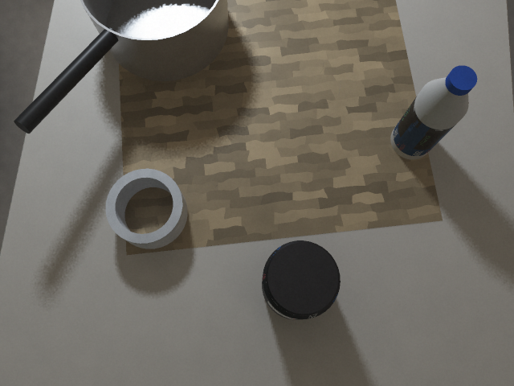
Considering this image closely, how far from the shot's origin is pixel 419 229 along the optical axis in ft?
2.213

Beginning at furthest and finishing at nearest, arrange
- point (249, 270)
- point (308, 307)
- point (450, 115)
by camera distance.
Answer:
point (249, 270) > point (450, 115) > point (308, 307)

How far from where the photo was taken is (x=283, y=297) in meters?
0.532

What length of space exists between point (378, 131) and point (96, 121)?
0.417 meters

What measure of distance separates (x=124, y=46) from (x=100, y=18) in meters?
0.119

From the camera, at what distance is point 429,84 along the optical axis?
57.7cm

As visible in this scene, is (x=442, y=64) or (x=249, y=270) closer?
(x=249, y=270)

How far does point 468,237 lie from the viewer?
0.672m

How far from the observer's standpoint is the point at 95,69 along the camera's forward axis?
0.740 meters

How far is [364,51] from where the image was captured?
29.38 inches

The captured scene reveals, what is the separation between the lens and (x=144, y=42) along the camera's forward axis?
0.627 metres

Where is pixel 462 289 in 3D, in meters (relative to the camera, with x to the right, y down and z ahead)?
(0.277, 0.131, 0.653)

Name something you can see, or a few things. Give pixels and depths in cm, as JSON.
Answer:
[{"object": "jar", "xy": [300, 281], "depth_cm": 53.7}]

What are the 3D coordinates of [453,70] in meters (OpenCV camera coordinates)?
(0.215, -0.134, 0.530)

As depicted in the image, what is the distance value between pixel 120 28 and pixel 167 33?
0.073 m

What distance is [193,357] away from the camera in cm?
63.1

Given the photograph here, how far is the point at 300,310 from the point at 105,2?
0.548 m

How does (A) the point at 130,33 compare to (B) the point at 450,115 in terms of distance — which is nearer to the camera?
(B) the point at 450,115
